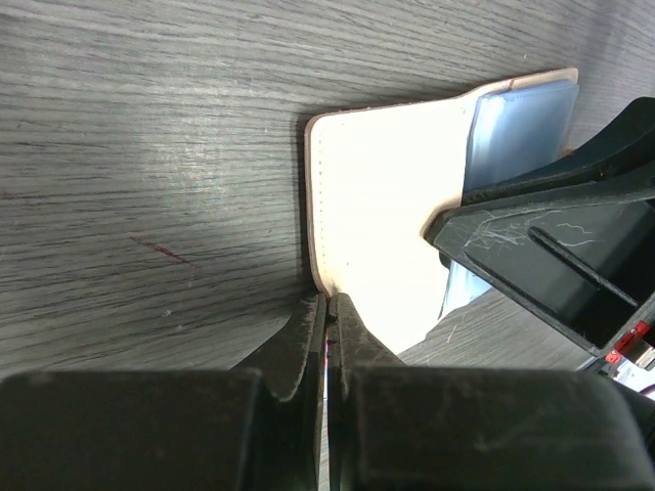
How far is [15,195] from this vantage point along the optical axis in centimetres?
8.5

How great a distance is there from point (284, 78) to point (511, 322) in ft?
0.748

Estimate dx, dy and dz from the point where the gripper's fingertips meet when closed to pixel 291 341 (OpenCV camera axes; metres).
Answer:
(-0.006, 0.002, -0.051)

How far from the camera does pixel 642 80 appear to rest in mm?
269

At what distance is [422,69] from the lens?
14.3 cm

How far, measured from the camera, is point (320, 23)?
0.372 ft

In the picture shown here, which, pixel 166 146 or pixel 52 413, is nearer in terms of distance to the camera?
pixel 52 413

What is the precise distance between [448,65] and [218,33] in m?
0.085

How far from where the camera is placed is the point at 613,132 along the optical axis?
181 mm

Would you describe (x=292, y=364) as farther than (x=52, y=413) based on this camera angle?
Yes

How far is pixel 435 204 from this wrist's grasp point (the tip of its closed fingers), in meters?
0.055

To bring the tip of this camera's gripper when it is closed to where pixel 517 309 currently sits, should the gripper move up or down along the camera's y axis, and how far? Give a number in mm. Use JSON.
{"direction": "down", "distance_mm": 22}

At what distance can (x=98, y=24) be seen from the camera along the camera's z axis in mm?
83

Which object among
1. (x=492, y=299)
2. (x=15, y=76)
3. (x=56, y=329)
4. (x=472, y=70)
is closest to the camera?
(x=15, y=76)

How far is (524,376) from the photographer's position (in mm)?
34

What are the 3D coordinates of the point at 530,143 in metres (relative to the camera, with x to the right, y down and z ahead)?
(0.088, -0.044, 0.190)

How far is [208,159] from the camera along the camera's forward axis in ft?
0.352

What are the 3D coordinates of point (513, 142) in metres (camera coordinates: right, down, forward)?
(0.077, -0.042, 0.182)

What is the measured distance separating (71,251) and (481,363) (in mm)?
243

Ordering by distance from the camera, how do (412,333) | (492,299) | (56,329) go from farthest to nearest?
(492,299) → (412,333) → (56,329)

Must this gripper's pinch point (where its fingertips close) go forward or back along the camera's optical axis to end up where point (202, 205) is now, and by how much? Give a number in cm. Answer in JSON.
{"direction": "back", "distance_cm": 3.9}

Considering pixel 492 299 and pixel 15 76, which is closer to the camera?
pixel 15 76

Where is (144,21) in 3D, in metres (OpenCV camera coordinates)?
(-0.036, -0.045, 0.088)

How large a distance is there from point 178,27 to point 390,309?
0.387ft

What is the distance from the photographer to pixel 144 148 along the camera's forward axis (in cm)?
9.7

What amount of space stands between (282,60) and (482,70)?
0.292 ft

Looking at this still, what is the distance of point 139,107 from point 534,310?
14.8cm
